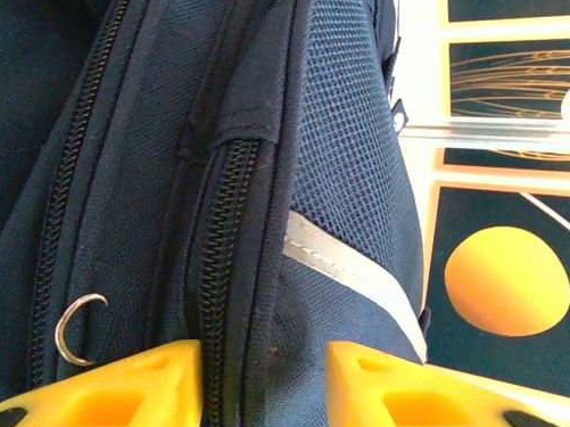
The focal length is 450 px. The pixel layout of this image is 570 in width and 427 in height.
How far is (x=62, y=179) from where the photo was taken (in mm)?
101

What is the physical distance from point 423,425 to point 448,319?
741 millimetres

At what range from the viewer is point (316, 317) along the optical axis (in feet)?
0.349

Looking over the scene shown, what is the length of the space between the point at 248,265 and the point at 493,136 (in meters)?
0.831

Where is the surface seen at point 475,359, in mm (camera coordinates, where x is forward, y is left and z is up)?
(733, -298, -229)

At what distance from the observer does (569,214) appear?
0.755m

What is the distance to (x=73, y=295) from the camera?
0.098 metres

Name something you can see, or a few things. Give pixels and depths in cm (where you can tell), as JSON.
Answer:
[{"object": "small metal ring", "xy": [79, 330]}, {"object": "closed zipper", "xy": [226, 262], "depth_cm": 9.3}]

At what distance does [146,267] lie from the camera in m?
0.103

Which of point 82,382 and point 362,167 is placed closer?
point 82,382

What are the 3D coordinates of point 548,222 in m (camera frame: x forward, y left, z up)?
(0.761, -0.432, -0.014)

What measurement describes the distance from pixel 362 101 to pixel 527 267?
74.3 cm

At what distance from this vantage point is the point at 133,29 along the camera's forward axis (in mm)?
103

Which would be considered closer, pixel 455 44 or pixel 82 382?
pixel 82 382

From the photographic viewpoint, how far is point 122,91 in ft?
0.334

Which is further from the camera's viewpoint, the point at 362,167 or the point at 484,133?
the point at 484,133

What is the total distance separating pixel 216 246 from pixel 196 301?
1.3cm

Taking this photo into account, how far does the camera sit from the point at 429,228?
815mm
